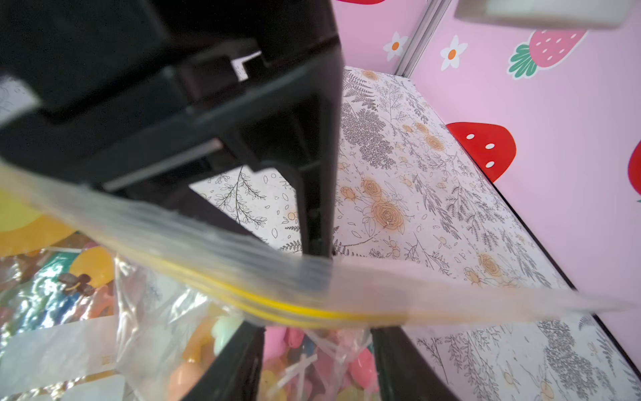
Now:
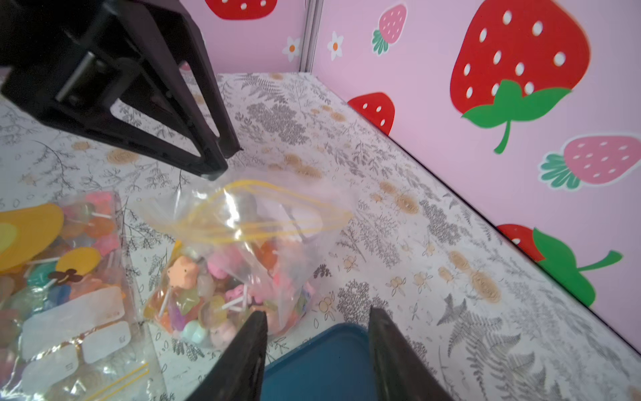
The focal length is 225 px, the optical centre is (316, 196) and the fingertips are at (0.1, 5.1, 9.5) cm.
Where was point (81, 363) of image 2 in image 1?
out of view
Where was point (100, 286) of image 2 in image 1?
[108, 310]
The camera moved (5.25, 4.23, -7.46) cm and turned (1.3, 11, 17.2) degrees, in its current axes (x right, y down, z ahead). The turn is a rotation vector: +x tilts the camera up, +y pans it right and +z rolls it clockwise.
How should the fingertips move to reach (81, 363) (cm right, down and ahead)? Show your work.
Same point in image 1: out of view, so can't triangulate
Depth ≈ 16.4 cm
Right of the camera ≈ -17.2 cm
Down from the camera ≈ 11.4 cm
Offset = (right, down, depth) - fingertips = (-17.2, 11.4, 16.4) - (0.1, 5.1, 9.5) = (-17.3, 6.3, 6.9) cm
Between the fingers? no
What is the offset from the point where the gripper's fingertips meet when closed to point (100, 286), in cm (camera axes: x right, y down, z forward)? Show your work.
Same point in image 1: (108, 310)
Lens distortion: small
Corrected for the turn = (108, 310) rotated by (-1.3, -11, -17.2) degrees = (65, 420)
Disparity in y = 420 - 286 = 134 px
Pixels from centre = 420 - 196 = 224 px
Depth = (focal length * move down - pixels from centre * move ahead) / disparity = (225 * 4.23 - 224 * (-7.46)) / 134 = (951.75 - (-1671.04)) / 134 = 2622.79 / 134 = 19.6 cm
Right of the camera ≈ -18.9 cm
Down from the camera ≈ 7.3 cm
Offset = (right, down, depth) - fingertips = (-18.9, 7.3, 19.6) - (0.1, 5.1, 9.5) = (-19.0, 2.2, 10.1) cm
Between the fingers? no
